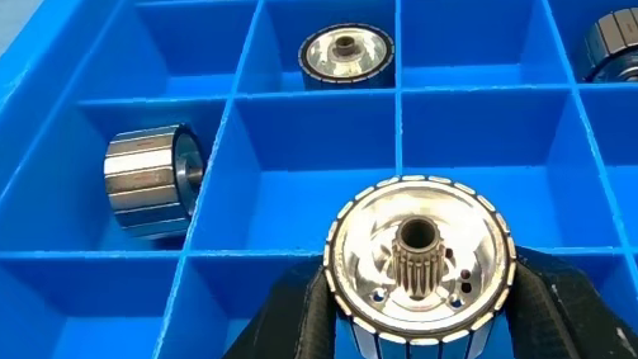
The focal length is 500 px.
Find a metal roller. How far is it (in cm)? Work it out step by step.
Pixel: (154, 166)
Opposite edges: (148, 130), (163, 237)
Span in pixels = sqrt((163 - 148)^2 + (237 - 130)^2) = 108 px
Actual span: about 3.3 cm
Depth = focal length * actual span / span in pixels = 500 * 3.3 / 108 = 15.3 cm
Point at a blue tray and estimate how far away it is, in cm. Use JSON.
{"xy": [97, 331], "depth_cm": 14.7}
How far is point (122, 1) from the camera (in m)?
0.182
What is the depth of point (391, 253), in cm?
10.4
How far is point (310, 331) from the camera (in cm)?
7.7
